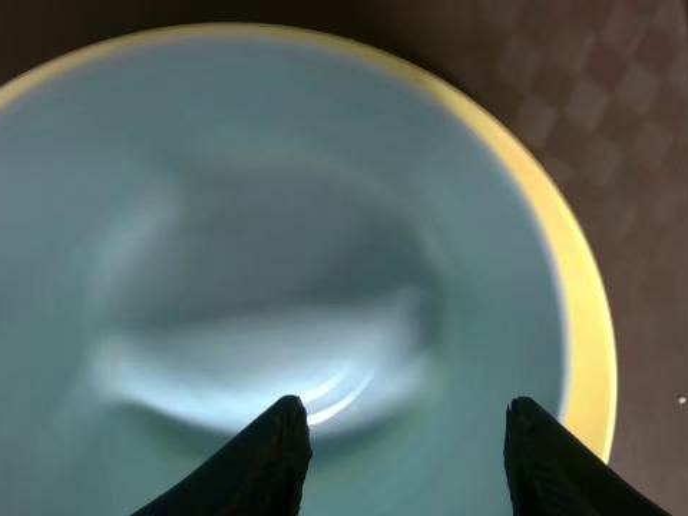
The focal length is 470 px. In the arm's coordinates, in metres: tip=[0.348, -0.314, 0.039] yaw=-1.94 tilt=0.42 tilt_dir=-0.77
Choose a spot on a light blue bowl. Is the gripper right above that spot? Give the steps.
Light blue bowl: at (240, 231)
Where the gripper would land: (373, 367)
Error right in the image ≈ -0.036 m
Error up in the image ≈ 0.038 m
Image right, in the arm's axes = (cos(yaw), sin(yaw)) = (cos(-1.94), sin(-1.94)) = (-0.361, -0.933)
Image up, in the arm's axes = (-sin(yaw), cos(yaw)) = (0.933, -0.361)
Move = error right × image right + error up × image up = -0.036 × (-0.361, -0.933) + 0.038 × (0.933, -0.361) = (0.048, 0.020) m
Goal = tip + move = (0.348, -0.314) + (0.048, 0.020) = (0.396, -0.294) m
Length of the move = √(0.048² + 0.020²) = 0.052 m
Lined up (within 0.02 m)? 0.052 ≥ 0.02, so no
